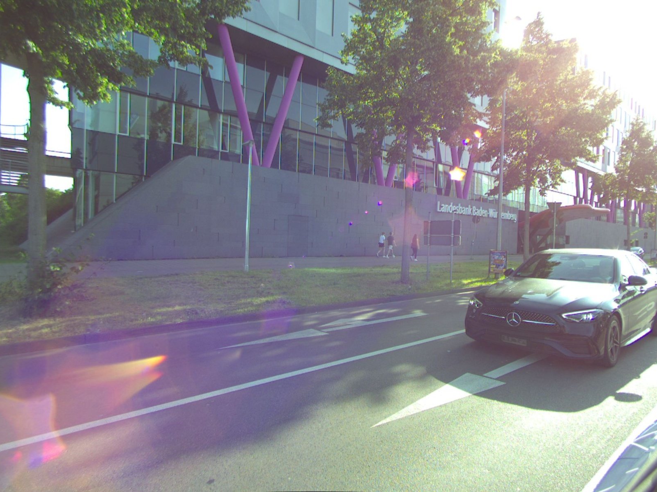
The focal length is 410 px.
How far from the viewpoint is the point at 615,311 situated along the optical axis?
511 cm

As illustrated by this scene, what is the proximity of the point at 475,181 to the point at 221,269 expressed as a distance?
105 ft

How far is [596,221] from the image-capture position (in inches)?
2409

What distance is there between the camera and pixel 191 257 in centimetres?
1982

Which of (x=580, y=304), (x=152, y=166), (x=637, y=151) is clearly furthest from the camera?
(x=637, y=151)

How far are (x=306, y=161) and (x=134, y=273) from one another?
15.8 m

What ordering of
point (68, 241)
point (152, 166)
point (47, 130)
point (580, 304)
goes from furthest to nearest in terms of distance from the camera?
point (152, 166) → point (68, 241) → point (47, 130) → point (580, 304)

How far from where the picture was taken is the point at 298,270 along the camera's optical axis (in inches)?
628

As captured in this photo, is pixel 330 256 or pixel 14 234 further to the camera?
pixel 14 234

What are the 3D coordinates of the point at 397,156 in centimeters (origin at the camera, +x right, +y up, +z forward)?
(285, 358, 1699)

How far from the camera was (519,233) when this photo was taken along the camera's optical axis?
44156 mm

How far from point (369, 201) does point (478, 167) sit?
1722 centimetres

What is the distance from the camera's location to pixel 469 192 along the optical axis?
3735 centimetres

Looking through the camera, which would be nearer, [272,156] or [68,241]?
[68,241]

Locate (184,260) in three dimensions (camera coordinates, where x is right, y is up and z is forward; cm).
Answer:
(-666, -63, 1865)

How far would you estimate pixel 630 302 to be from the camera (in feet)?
18.7

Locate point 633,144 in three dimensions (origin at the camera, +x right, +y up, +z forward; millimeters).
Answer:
(24439, 7862, 33373)

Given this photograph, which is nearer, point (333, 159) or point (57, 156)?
point (333, 159)

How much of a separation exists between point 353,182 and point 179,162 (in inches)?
467

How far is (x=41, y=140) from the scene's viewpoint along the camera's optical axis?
7.01 m

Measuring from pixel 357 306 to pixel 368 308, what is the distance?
1.24 feet

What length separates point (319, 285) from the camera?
12.1 metres

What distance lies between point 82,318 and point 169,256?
41.7 ft
